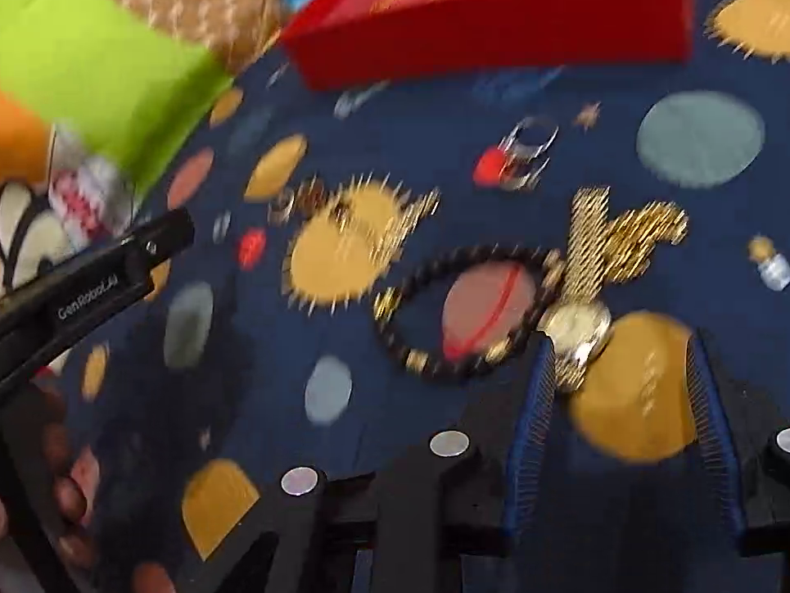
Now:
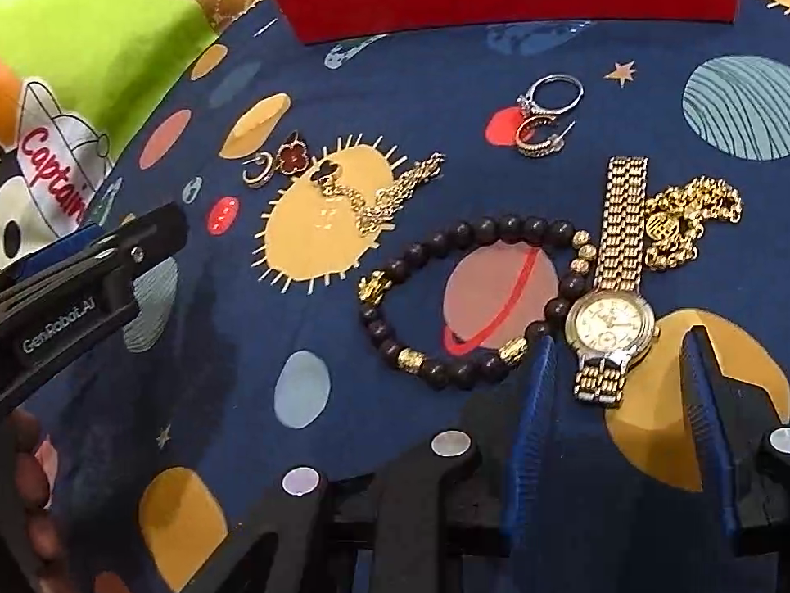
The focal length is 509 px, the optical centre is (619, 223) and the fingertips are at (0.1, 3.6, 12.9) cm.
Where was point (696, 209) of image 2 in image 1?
[648, 229]
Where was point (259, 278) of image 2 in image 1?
[287, 301]
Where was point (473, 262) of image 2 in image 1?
[467, 279]
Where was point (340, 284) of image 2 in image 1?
[356, 305]
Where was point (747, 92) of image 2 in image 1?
[695, 125]
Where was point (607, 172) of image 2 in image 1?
[573, 201]
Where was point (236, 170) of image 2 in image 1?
[261, 208]
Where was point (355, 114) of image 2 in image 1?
[365, 156]
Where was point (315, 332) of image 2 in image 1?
[337, 344]
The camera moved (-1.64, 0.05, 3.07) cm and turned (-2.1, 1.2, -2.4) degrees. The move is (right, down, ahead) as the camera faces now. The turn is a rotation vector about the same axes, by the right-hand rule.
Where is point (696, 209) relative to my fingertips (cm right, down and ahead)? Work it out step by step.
In image 1: (648, 229)
Lens distortion: small
Corrected for the turn = (648, 229) rotated by (2.1, -1.2, 2.4) degrees = (637, 211)
Shift in x = 637 − 696 = -59 px
Pixels from centre = 637 − 619 = 18 px
Depth = (focal length × move right − pixels from centre × move ahead) ÷ shift = (509 × (-1.64) − 18 × 3.07) ÷ (-59) = (-834.76 − 55.26) ÷ (-59) = -890.02 ÷ (-59) = 15.1 cm
Right of the camera = (x − centre x) × depth ÷ focal length = (696 − 619) × 15.1 ÷ 509 = 2.3 cm
Down from the camera = (y − centre y) × depth ÷ focal length = (209 − 223) × 15.1 ÷ 509 = -0.4 cm
Offset = (right, down, depth) − fingertips = (2.3, -0.4, 15.1) − (0.1, 3.6, 12.9) = (2.2, -4.0, 2.2) cm
Is that point where the fingertips would close? no
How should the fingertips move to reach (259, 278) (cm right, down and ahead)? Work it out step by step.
In image 1: (287, 301)
Lens distortion: too large to triangulate
Depth by eye ≈ 15.5 cm
Right of the camera ≈ -13.5 cm
Down from the camera ≈ 2.1 cm
Offset = (right, down, depth) − fingertips = (-13.5, 2.1, 15.5) − (0.1, 3.6, 12.9) = (-13.6, -1.5, 2.6) cm
Is that point where the fingertips would close? no
